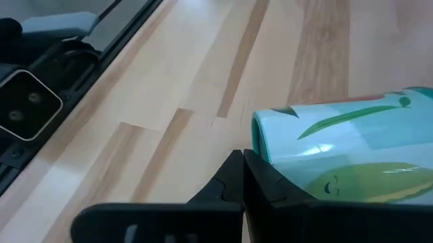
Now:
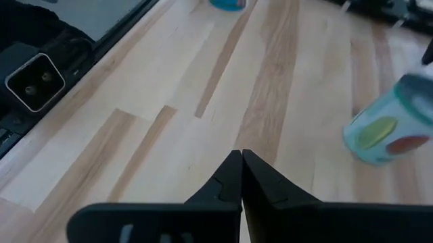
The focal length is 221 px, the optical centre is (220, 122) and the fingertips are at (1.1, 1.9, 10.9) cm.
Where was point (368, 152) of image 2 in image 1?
out of view
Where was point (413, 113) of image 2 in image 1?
out of view
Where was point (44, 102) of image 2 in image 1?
[39, 128]
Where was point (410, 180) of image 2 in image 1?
out of view
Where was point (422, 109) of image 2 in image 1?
out of view
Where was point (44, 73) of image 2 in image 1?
[32, 94]
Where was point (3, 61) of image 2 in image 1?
out of view
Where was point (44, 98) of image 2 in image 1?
[39, 124]
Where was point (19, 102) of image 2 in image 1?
[6, 132]
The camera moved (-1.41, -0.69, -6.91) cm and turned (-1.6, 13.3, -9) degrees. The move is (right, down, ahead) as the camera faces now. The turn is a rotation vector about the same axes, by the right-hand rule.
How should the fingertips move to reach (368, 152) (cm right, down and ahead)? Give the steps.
Match in image 1: out of view, so can't triangulate
Depth ≈ 23.9 cm
Right of the camera ≈ 16.2 cm
Down from the camera ≈ 3.3 cm
From the fingertips = (right, down, depth) − fingertips = (16.2, 3.3, 23.9) − (1.1, 1.9, 10.9) = (15.1, 1.4, 13.0) cm
Is that point where the fingertips would close? no
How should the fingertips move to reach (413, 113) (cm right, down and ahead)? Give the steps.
Match in image 1: out of view, so can't triangulate
Depth ≈ 18.9 cm
Right of the camera ≈ 16.7 cm
Down from the camera ≈ -0.8 cm
From the fingertips = (right, down, depth) − fingertips = (16.7, -0.8, 18.9) − (1.1, 1.9, 10.9) = (15.6, -2.7, 8.0) cm
Is that point where the fingertips would close? no
